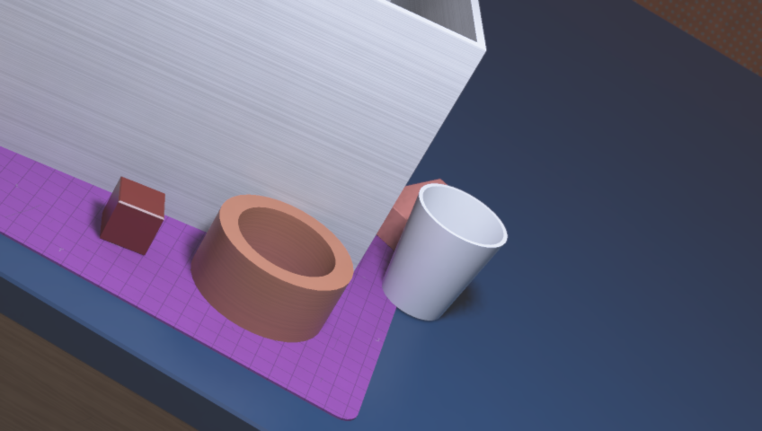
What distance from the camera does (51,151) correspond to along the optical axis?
4.668 ft

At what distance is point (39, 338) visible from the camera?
111.79 inches

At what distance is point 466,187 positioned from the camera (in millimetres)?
1736

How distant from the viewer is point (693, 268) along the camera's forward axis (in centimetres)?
182.8

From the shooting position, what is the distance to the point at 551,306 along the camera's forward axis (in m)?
1.631

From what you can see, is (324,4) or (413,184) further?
(413,184)

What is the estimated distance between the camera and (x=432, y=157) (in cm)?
175.1

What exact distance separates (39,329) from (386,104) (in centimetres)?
29.2

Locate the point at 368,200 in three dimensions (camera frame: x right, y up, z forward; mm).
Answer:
(-9, 11, 1450)

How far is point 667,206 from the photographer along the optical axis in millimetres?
1913

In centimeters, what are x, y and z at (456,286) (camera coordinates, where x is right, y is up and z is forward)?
(5.6, -5.3, 149.3)

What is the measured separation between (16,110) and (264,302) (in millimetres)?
223

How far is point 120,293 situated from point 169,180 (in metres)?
0.124

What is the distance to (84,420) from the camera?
2.738 m

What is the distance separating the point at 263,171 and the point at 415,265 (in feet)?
0.452

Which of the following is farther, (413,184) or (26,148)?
(413,184)

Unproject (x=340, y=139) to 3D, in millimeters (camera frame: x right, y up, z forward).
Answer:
(-29, 54, 1424)

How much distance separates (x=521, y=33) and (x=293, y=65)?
29.15 inches

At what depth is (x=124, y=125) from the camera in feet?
4.638
